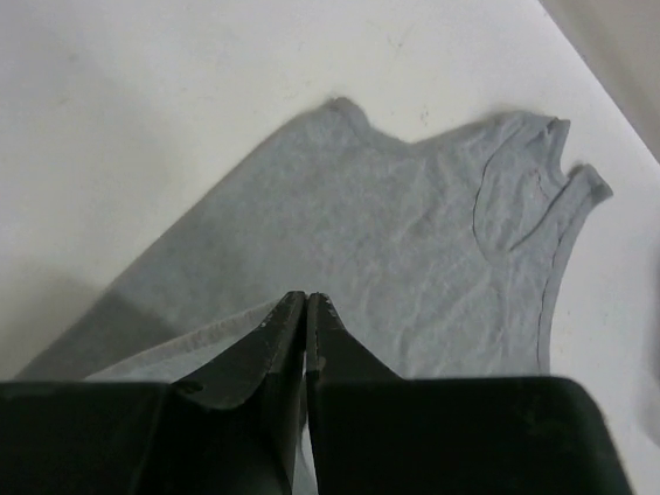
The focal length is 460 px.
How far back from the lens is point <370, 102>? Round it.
roughly 35 cm
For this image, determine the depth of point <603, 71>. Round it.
roughly 54 cm
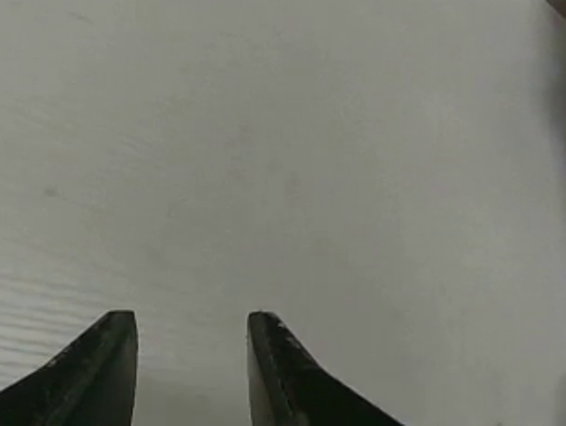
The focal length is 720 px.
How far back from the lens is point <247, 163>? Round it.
roughly 37 cm
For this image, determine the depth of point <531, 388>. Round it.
roughly 52 cm
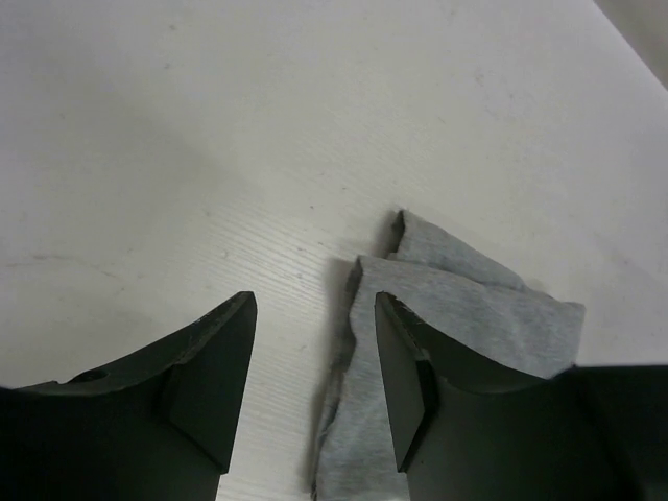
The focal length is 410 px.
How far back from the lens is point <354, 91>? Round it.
roughly 29 cm
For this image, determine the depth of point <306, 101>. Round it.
roughly 27 cm
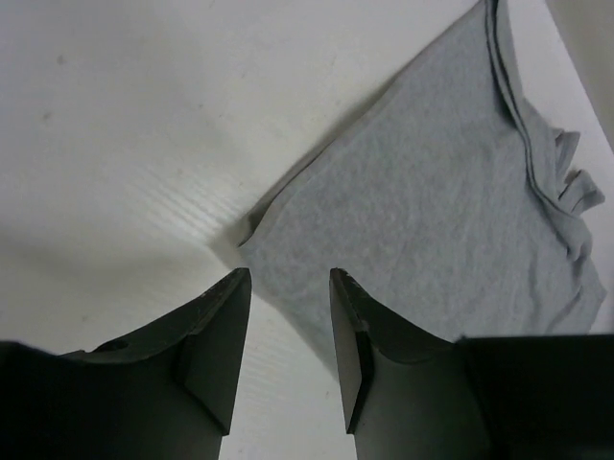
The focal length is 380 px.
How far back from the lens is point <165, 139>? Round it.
roughly 18 cm
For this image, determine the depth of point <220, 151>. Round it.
roughly 19 cm
